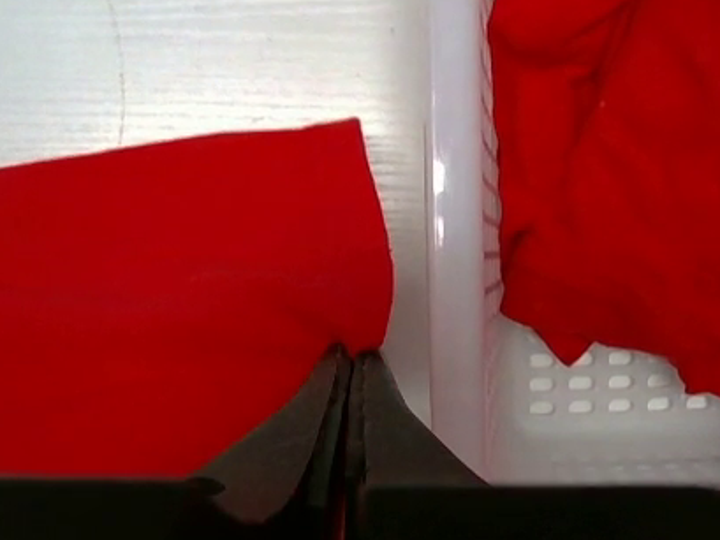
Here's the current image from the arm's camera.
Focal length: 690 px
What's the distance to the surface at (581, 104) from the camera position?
Somewhere near 21.8 cm.
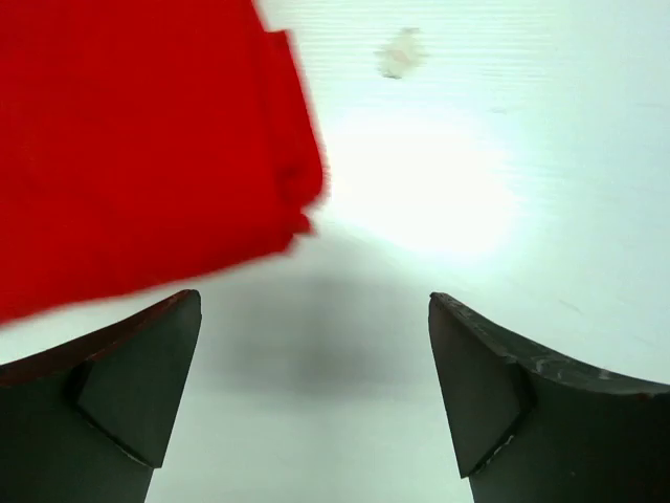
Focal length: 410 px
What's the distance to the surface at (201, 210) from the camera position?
Somewhere near 25.8 cm.
